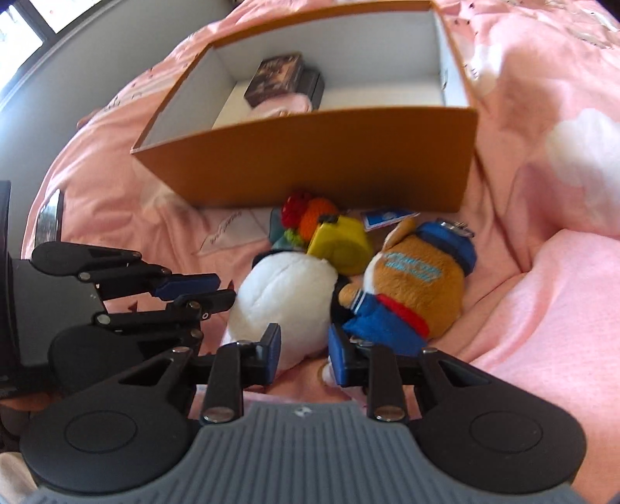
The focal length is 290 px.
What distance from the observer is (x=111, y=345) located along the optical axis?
112 millimetres

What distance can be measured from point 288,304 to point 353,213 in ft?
0.38

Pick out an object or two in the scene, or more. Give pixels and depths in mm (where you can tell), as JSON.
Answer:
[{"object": "window", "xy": [23, 23]}, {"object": "orange-red knitted toy", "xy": [309, 213], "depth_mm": 237}, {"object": "blue card", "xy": [387, 216], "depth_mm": 203}, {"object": "black-and-white plush", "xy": [282, 294], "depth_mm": 181}, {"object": "yellow toy", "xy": [341, 242], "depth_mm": 215}]

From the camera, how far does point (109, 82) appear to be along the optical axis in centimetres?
100.1

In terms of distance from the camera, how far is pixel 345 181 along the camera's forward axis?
222 mm

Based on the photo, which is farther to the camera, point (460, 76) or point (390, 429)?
point (460, 76)

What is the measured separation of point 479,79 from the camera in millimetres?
260

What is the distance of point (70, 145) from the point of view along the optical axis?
0.975 feet

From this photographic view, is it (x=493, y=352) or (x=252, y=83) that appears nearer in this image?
(x=493, y=352)

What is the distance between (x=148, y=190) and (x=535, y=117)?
17.04 inches

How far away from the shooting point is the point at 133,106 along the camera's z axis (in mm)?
347

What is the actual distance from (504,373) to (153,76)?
0.74 m

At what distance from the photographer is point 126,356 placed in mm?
111

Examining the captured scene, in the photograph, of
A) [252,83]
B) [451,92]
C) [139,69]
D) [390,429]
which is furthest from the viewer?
[139,69]

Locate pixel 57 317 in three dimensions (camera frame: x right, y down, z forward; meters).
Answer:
(-0.128, 0.029, 0.108)

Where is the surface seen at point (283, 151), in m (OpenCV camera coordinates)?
(-0.016, -0.081, 0.203)

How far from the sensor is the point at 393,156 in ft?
0.60

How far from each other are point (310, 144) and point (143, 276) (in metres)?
0.15
